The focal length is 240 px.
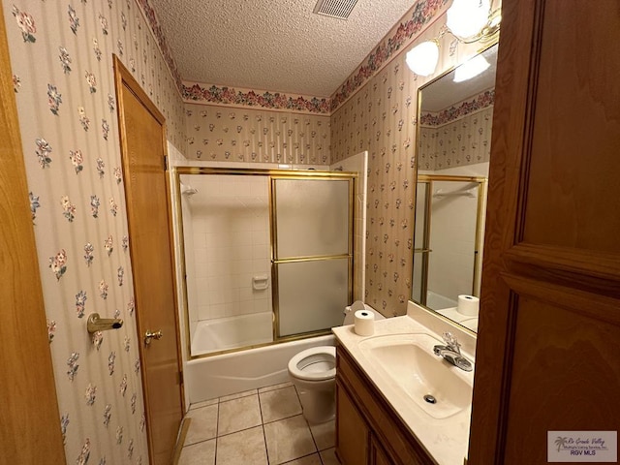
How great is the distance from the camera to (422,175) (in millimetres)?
1447

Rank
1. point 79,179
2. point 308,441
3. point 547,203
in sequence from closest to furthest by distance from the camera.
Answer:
point 547,203 → point 79,179 → point 308,441

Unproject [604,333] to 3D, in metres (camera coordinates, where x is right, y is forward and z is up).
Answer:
(0.39, 0.32, -0.14)

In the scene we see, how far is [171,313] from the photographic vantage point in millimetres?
1542

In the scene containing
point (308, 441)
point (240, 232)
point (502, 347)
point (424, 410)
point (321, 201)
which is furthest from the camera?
point (240, 232)

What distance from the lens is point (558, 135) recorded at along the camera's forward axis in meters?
0.36

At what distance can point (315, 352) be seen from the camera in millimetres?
1884

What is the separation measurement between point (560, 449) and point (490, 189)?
0.43 m

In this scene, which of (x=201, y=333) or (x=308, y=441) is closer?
(x=308, y=441)

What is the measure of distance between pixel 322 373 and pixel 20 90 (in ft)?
6.14

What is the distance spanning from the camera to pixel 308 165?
2738mm

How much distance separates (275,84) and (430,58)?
1583 millimetres

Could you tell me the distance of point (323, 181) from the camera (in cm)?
212

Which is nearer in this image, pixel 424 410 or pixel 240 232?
pixel 424 410

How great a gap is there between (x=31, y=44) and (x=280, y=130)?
218 centimetres

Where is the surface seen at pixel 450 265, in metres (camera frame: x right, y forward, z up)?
(0.76, 1.29, -0.18)

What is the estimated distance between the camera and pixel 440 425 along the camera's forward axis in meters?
0.76

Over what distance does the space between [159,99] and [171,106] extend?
1.17ft

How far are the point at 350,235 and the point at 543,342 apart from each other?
1.83 meters

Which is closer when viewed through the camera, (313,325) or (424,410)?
(424,410)

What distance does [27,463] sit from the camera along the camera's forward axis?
16.0 inches

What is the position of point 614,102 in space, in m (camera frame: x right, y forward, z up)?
(0.38, 0.30, 0.16)

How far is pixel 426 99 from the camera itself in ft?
4.56
